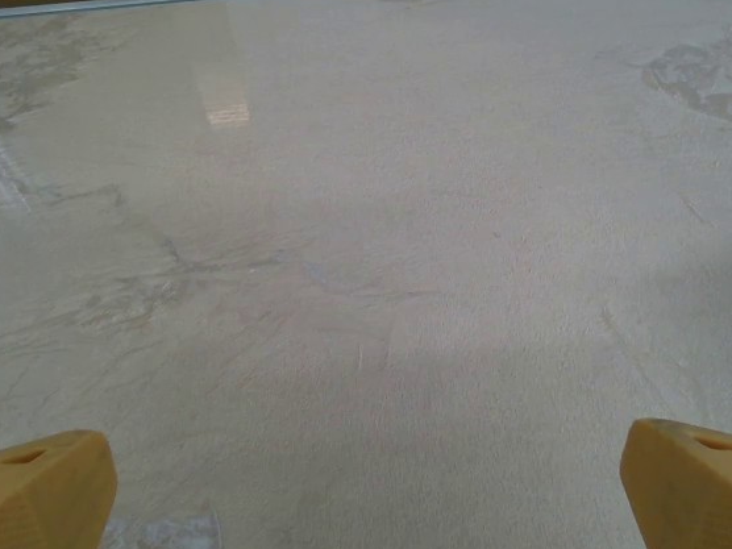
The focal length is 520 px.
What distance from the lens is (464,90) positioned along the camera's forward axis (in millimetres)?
282

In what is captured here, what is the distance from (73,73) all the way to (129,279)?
181 millimetres

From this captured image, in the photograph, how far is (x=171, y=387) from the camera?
17.9 centimetres

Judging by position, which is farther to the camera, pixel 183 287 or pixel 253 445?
pixel 183 287

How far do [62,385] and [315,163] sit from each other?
14.2cm

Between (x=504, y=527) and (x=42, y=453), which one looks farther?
(x=504, y=527)

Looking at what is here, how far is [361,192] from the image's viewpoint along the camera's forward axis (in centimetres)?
23.5

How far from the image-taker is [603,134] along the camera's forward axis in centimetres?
25.5

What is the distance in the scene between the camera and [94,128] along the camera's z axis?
27.2cm

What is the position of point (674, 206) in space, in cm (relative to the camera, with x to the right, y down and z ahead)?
(13.6, -3.0, 22.5)

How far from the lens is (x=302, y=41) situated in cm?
32.0

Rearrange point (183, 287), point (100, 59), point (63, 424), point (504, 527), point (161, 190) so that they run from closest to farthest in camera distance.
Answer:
1. point (504, 527)
2. point (63, 424)
3. point (183, 287)
4. point (161, 190)
5. point (100, 59)

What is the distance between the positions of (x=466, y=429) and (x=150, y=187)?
0.180 metres

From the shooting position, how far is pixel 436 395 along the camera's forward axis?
0.574ft

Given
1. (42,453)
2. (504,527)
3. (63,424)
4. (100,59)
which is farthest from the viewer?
(100,59)

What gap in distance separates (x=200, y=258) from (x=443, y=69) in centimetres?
18.0

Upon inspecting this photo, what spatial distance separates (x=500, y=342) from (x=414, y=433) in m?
0.047

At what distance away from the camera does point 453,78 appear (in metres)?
0.290

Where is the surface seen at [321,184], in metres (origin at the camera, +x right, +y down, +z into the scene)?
(-0.021, -0.042, 0.239)

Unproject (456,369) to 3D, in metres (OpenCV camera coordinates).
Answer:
(0.031, 0.033, 0.181)

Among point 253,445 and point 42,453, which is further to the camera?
point 253,445

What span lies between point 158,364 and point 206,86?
180 mm

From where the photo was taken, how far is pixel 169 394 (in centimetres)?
17.8
